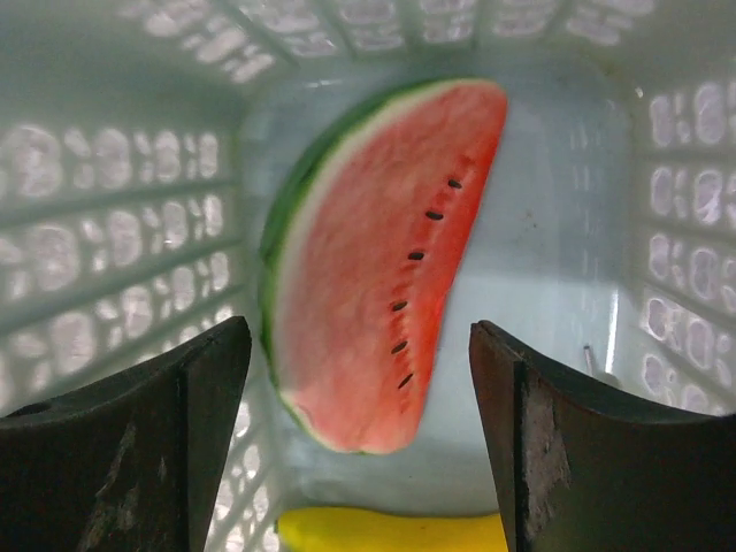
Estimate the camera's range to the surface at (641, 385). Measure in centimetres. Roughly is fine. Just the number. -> 18
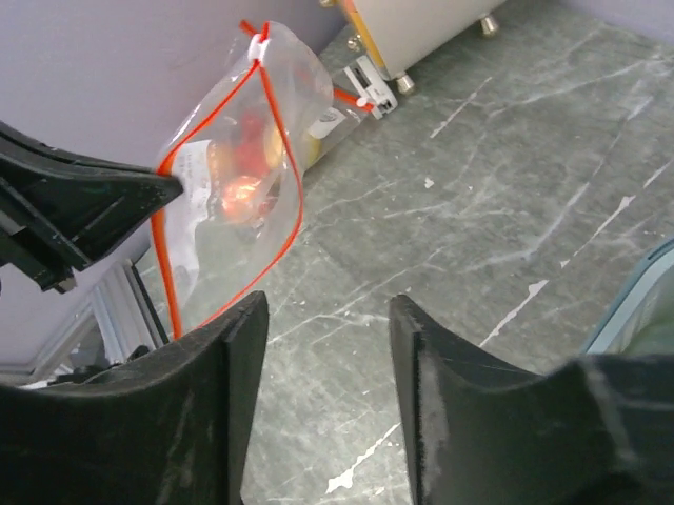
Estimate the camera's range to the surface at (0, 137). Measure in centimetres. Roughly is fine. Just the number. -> 22
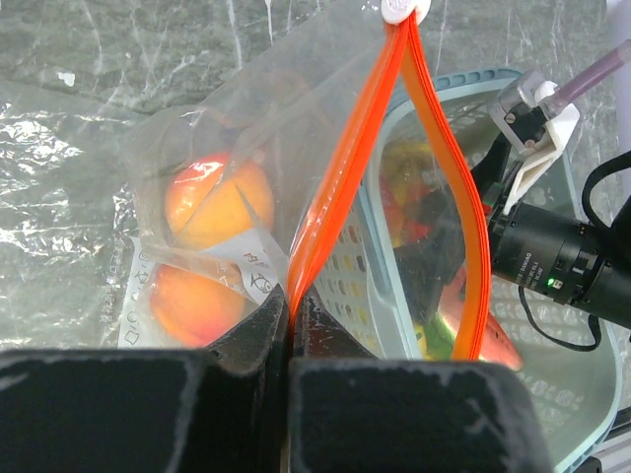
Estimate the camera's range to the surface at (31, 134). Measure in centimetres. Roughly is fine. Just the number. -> 30
